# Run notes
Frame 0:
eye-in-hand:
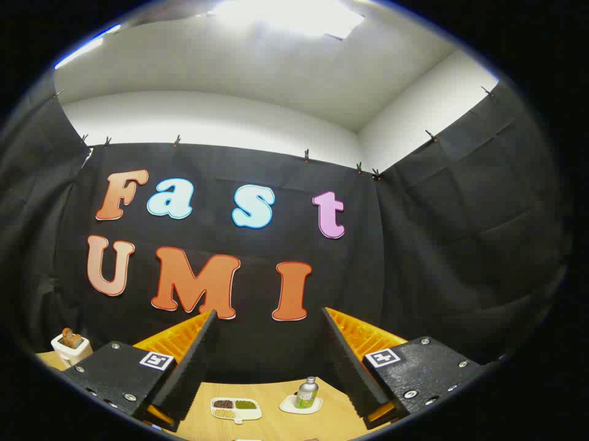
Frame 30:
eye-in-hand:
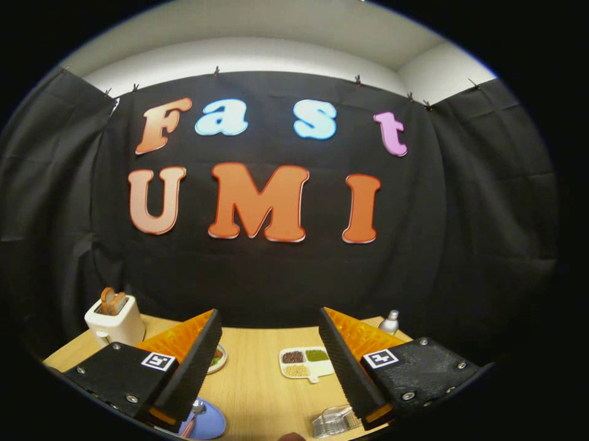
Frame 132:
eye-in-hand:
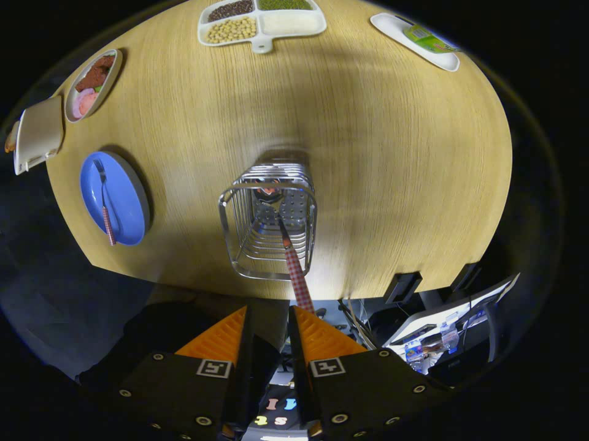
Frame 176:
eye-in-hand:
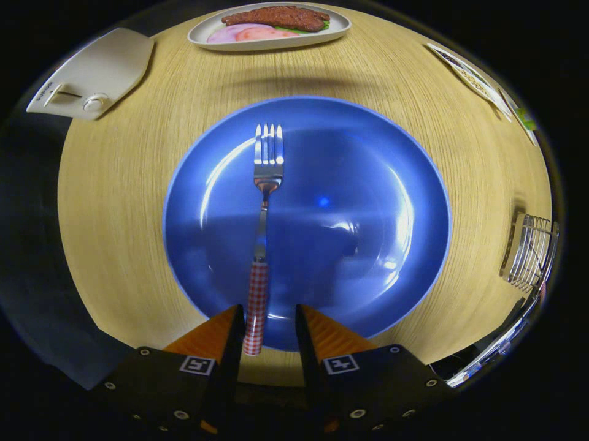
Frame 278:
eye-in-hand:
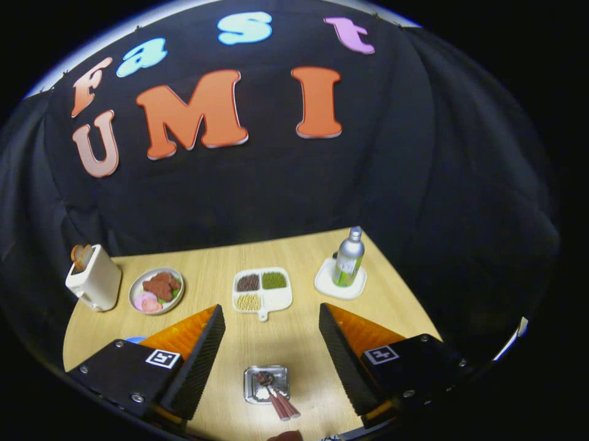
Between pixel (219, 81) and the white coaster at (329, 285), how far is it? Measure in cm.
73.1
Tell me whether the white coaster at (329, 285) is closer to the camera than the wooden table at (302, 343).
No
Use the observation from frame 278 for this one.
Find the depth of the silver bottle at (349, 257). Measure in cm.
41.7
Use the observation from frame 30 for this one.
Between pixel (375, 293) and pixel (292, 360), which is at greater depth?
pixel (375, 293)
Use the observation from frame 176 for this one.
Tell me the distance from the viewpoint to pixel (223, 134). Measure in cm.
11.9
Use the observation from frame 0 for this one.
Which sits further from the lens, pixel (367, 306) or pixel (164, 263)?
pixel (367, 306)
